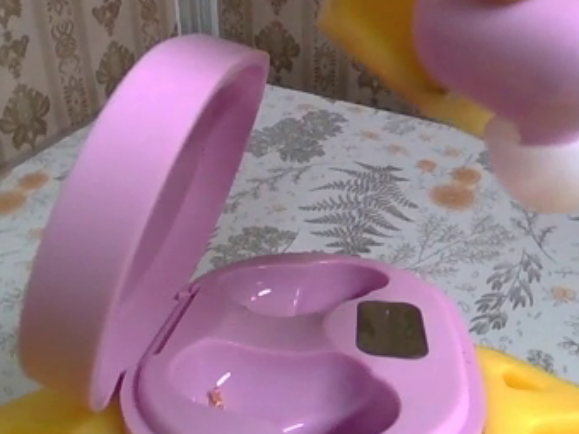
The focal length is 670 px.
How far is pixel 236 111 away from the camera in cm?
9.4

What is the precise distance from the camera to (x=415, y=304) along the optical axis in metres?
0.090

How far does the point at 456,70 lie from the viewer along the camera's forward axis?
59 millimetres

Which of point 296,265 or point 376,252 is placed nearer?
point 296,265

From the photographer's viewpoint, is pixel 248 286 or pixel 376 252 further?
pixel 376 252

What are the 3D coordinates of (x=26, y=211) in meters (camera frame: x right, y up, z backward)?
(-0.236, 0.006, -0.598)

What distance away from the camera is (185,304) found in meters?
0.088

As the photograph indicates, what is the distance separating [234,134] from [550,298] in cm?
45.6

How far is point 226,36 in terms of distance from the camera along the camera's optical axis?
0.898 m

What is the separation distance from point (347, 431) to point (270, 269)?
36mm

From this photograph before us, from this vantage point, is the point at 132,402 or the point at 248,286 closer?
the point at 132,402

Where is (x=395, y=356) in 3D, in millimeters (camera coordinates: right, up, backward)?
(12, -15, -76)

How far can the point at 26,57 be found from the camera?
0.680m

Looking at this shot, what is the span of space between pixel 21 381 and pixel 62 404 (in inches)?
16.04

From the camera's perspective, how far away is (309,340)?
0.080m

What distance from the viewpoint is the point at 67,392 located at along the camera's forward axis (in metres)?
0.065

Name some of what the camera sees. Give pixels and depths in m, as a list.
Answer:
- pink charging case [309,410]: 0.073 m
